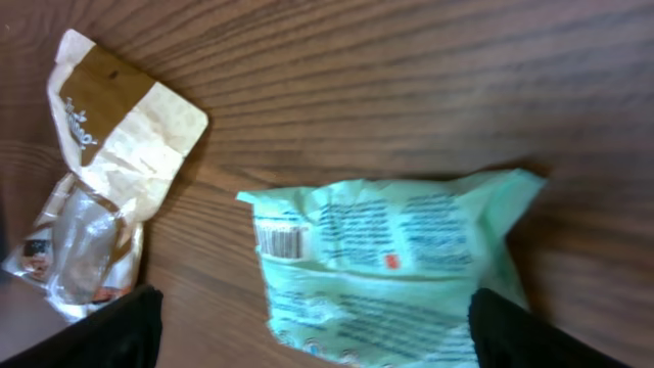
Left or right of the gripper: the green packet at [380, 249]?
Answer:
Right for the green packet at [380, 249].
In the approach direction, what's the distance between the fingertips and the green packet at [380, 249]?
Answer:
2.9 centimeters along the approach axis.
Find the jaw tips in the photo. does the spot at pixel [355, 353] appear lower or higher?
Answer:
In the photo, the spot at pixel [355, 353] appears lower than the jaw tips.
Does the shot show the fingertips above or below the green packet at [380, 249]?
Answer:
In the shot, the fingertips are below the green packet at [380, 249].
